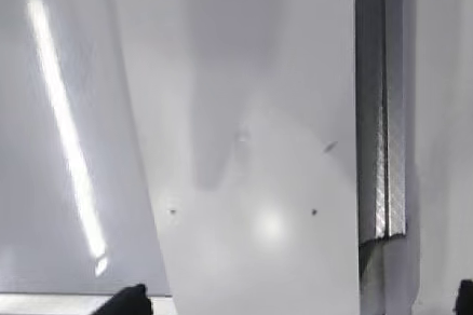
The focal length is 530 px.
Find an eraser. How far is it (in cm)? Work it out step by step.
Pixel: (251, 185)
Opposite edges: (143, 160), (355, 156)
Apparent span = sqrt((355 - 143)^2 + (160 - 156)^2) = 212 px
Real span ≈ 6.1 cm
Distance = focal length * real span / apparent span = 530 * 6.1 / 212 = 15.2 cm
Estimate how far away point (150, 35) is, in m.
0.143
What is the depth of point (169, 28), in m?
0.141
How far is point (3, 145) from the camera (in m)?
0.204
